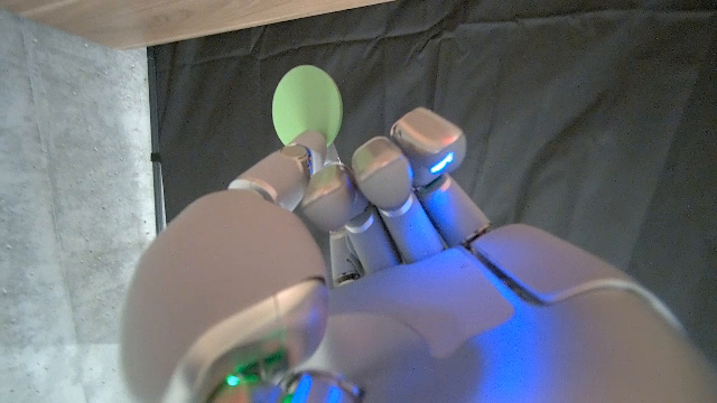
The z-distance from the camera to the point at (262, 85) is 58.6 cm.
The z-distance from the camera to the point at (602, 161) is 45.2 cm.
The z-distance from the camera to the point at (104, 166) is 67.7 cm.
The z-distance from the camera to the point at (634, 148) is 43.6 cm.
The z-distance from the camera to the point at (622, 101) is 42.7 cm.
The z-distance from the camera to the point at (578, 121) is 45.0 cm.
